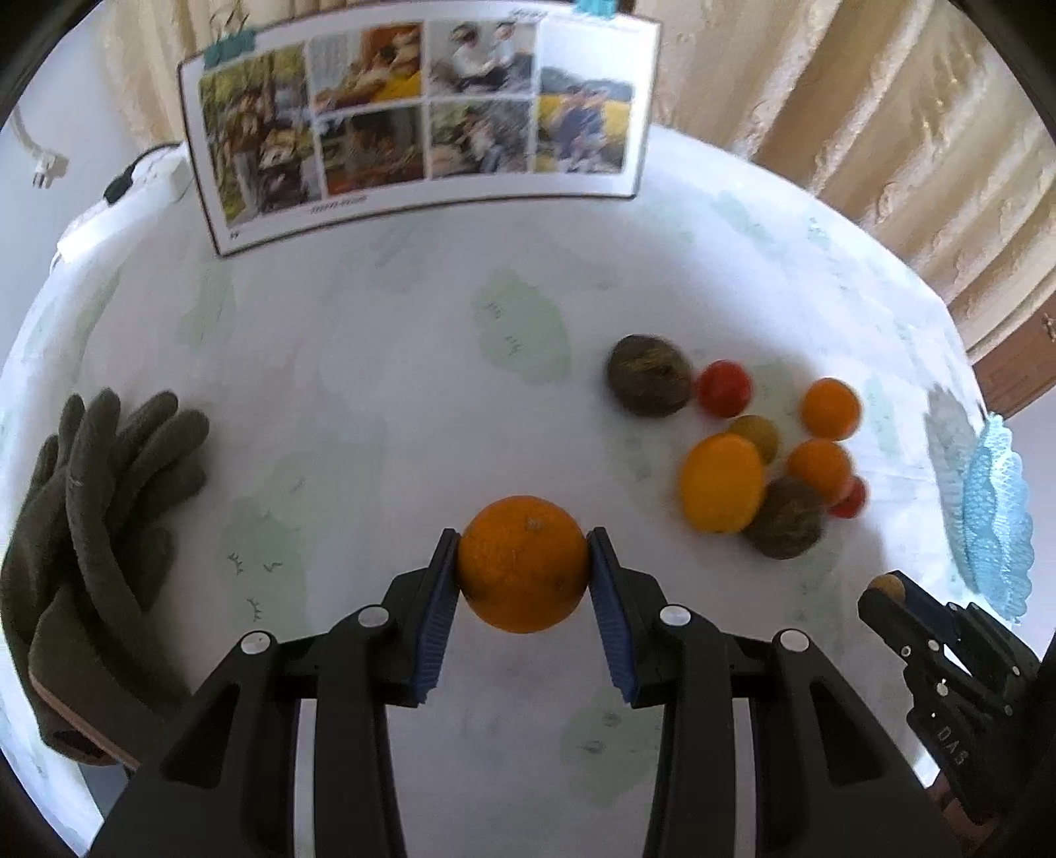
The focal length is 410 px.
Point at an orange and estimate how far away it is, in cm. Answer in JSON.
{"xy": [522, 552], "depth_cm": 9.8}
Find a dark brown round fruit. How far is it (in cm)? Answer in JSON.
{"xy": [647, 373], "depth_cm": 17.1}
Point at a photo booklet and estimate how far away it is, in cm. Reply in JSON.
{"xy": [361, 111], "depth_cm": 16.0}
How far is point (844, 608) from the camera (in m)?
0.162
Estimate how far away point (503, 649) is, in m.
0.141
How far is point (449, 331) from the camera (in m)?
0.190
